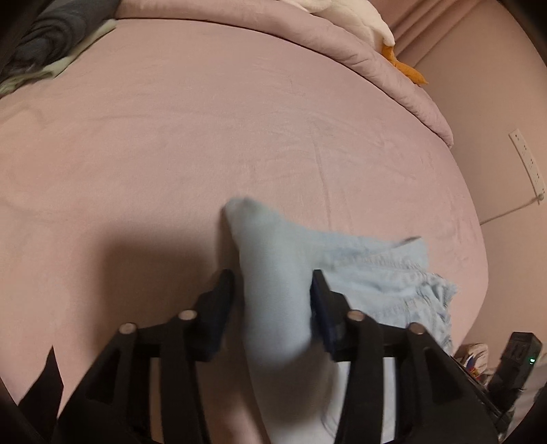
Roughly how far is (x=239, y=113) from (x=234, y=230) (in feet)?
0.409

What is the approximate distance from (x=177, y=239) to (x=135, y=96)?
153mm

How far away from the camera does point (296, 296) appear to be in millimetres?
96

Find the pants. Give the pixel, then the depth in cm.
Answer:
(273,273), 10.2 cm

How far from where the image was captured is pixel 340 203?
189mm

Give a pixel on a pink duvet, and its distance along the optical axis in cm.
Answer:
(307,44), 33.7 cm

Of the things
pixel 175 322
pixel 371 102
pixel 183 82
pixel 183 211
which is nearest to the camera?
pixel 175 322

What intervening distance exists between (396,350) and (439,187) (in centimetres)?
46.3

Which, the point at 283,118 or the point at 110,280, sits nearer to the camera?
the point at 110,280

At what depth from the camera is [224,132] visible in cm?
16.4

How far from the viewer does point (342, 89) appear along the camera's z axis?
312 millimetres

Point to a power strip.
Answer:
[527, 164]

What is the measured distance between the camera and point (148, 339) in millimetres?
60

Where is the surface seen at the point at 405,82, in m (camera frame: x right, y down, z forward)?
(0.414, -0.450, 0.454)

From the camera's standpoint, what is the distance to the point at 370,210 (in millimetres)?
206

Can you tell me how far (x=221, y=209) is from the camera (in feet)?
0.453

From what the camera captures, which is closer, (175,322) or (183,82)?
(175,322)

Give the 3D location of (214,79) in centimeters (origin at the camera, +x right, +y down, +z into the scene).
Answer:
(-6.8, -16.3, 18.9)

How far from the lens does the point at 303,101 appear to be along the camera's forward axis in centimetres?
23.7

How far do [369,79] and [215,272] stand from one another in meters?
0.586
